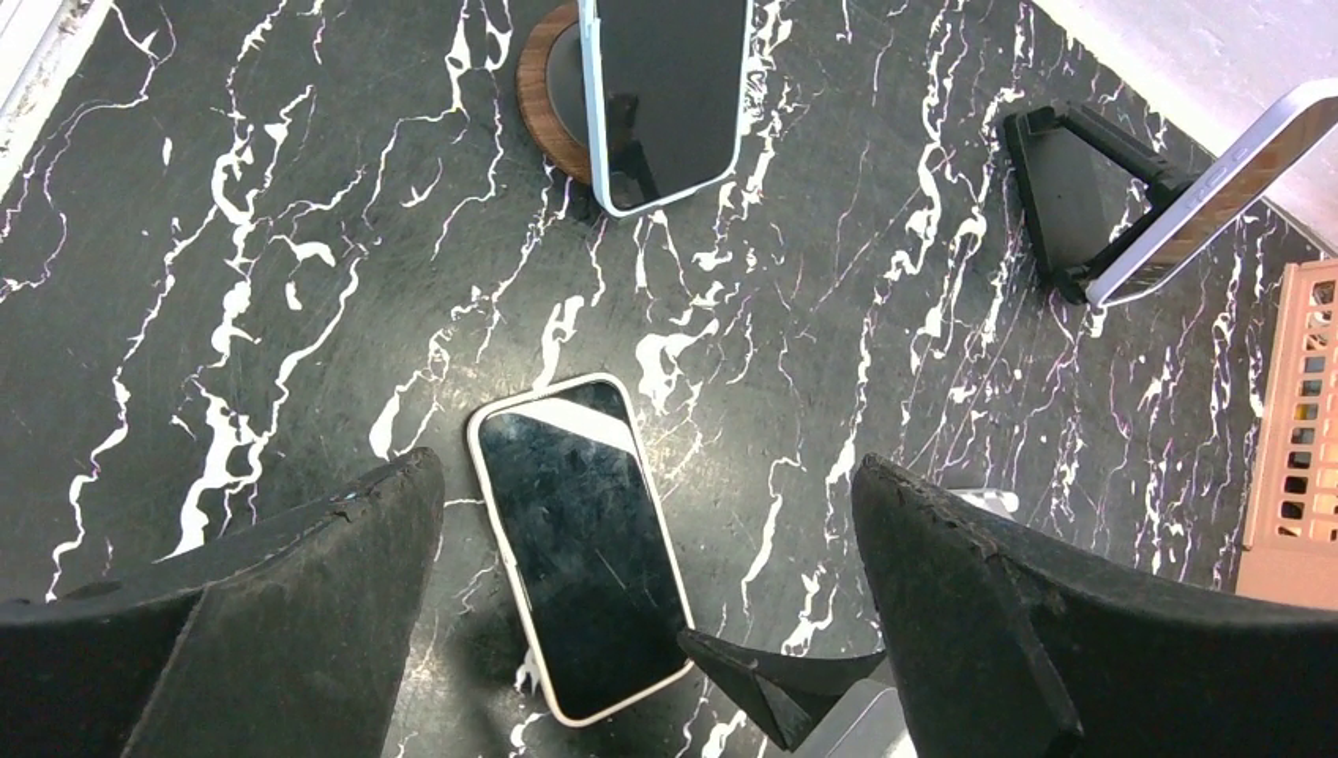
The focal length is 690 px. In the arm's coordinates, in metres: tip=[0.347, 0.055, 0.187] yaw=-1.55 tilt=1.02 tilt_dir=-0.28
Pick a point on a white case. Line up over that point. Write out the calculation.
White case: at (489, 409)
Spot straight below the gripper: (489, 452)
Error right in the picture ≈ -0.001 m
Error up in the picture ≈ 0.019 m
Picture right, in the arm's axes = (cos(yaw), sin(yaw)) = (cos(-1.55), sin(-1.55)) = (0.021, -1.000)
Picture up, in the arm's axes = (-sin(yaw), cos(yaw)) = (1.000, 0.021)
Move = error right × picture right + error up × picture up = -0.001 × (0.021, -1.000) + 0.019 × (1.000, 0.021) = (0.019, 0.001) m
New position = tip + move = (0.347, 0.055) + (0.019, 0.001) = (0.366, 0.056) m
Length of the move = √(0.019² + 0.001²) = 0.019 m
Lined up before the move (within 0.02 m)? 0.019 < 0.02, so yes
